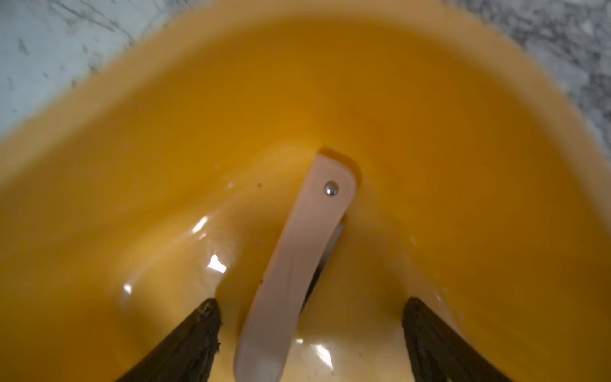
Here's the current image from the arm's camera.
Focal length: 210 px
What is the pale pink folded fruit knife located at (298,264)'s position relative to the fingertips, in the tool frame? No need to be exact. left 0.00 meters, up 0.02 meters and forward 0.01 meters
